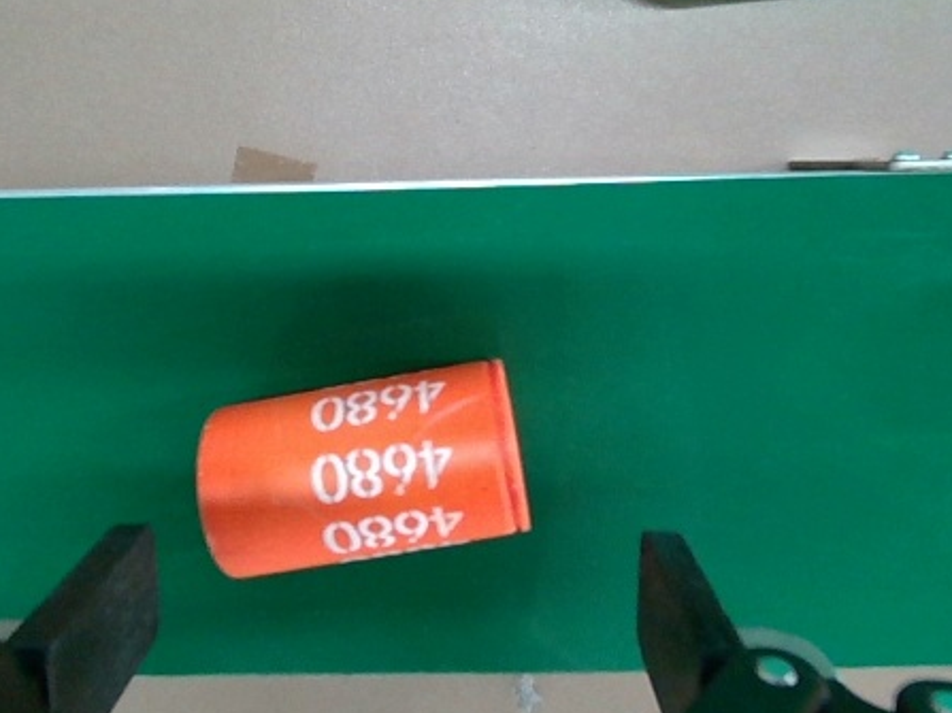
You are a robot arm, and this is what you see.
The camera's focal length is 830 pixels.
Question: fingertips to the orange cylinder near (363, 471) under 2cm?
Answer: No

